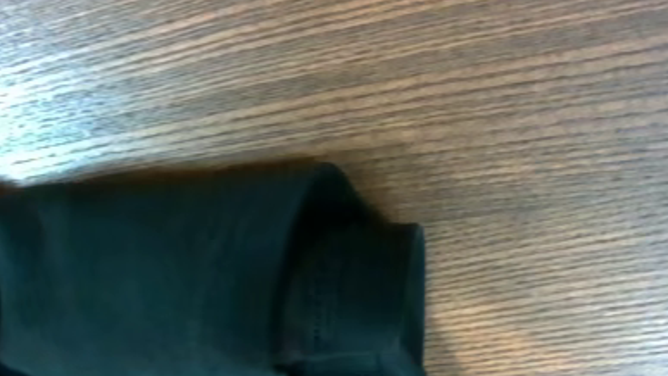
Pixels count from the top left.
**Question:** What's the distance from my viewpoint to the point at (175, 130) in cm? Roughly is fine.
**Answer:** 16 centimetres.

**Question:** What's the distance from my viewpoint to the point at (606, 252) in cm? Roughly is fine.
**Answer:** 16 centimetres.

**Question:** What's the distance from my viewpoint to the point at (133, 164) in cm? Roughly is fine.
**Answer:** 16 centimetres.

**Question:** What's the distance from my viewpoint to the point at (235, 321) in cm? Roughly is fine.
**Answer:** 15 centimetres.

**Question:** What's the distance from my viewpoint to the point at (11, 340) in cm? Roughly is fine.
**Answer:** 16 centimetres.

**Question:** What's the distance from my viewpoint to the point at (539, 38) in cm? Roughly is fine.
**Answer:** 15 centimetres.

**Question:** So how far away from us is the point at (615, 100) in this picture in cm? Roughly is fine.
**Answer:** 15 centimetres.

